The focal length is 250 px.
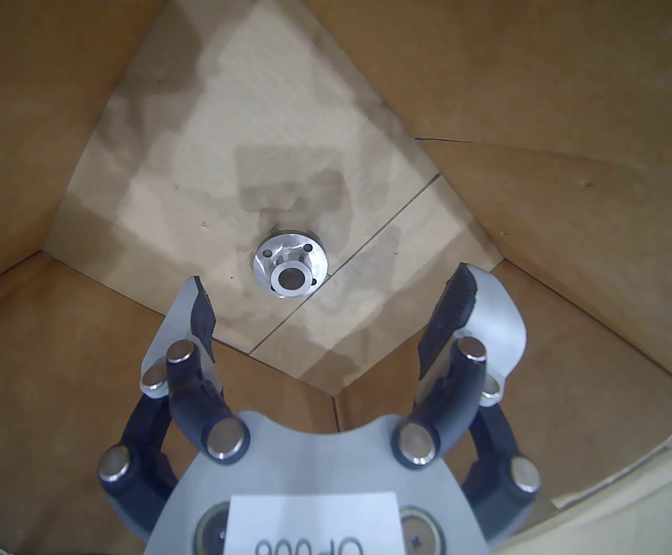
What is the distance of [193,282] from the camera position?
0.107 meters

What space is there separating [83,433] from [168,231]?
0.391 feet

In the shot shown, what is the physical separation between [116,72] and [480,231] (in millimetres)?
259

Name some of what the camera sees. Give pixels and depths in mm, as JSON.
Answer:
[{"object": "metal flange", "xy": [291, 272], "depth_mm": 176}]

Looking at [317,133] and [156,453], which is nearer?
[156,453]

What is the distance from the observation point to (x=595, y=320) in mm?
140

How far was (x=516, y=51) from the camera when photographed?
0.184 ft

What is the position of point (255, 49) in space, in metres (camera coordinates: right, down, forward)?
(-0.039, -0.118, 0.131)

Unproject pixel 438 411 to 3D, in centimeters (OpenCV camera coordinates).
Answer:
(2.9, 3.8, 6.3)

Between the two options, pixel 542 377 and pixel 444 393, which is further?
pixel 542 377

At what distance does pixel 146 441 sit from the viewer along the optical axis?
2.61 inches

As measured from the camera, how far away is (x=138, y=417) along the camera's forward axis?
0.072 metres

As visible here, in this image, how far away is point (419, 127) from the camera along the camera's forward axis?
0.142 meters

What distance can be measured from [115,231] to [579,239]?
0.253m

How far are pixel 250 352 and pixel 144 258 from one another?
0.375 feet

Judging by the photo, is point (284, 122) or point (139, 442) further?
point (284, 122)

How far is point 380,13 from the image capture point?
8.5 cm

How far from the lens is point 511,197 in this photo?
0.391ft
